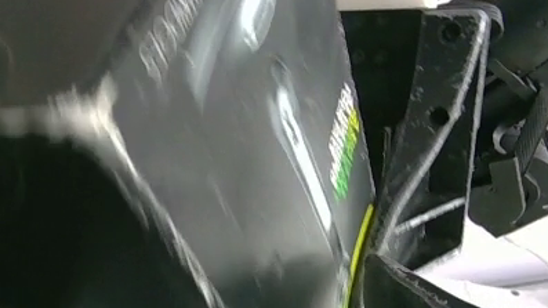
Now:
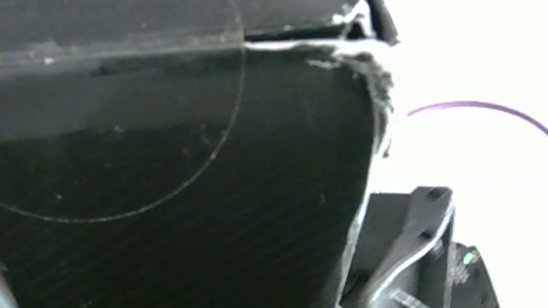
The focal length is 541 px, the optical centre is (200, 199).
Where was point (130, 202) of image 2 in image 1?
moved
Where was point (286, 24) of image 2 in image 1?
moved
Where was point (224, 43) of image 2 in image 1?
moved
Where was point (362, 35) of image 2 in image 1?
moved
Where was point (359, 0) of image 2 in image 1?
moved
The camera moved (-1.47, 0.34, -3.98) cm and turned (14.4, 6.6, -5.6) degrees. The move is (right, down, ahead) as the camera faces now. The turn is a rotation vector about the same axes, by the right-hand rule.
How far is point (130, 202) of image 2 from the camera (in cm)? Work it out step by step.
Match in image 1: it moved, so can't triangulate
Depth ≈ 5.5 cm
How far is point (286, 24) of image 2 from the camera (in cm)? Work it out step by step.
Match in image 1: it moved, so can't triangulate
Depth ≈ 4.7 cm
